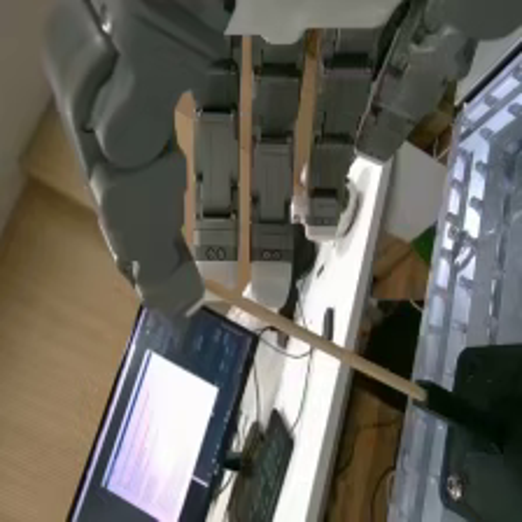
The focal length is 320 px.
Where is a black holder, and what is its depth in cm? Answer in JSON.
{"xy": [481, 476], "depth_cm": 16.3}
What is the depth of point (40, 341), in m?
2.33
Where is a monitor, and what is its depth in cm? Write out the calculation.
Position in the image: (166, 427)
Endpoints: (107, 403), (230, 446)
Size in the image = sqrt((230 - 107)**2 + (446 - 403)**2) = 130 px
True size ~ 33.2 cm
Distance = focal length * true size / size in the image = 320 * 33.2 / 130 = 81.7 cm
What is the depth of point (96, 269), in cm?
246.8
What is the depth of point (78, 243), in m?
2.48
